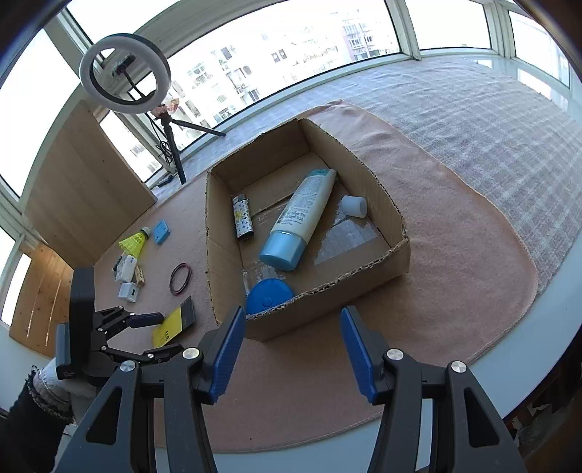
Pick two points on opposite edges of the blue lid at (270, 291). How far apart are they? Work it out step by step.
Real size ≈ 4.6 cm
Endpoints: (246, 302), (288, 285)
Apparent size = sqrt((288 - 246)^2 + (302 - 285)^2) = 45 px
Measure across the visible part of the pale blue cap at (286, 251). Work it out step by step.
Real size ≈ 3.8 cm
Endpoints: (266, 242), (299, 258)
Apparent size = sqrt((299 - 266)^2 + (258 - 242)^2) = 37 px
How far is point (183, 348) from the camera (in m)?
0.25
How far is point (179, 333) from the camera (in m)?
0.26
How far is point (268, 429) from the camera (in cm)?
16.2
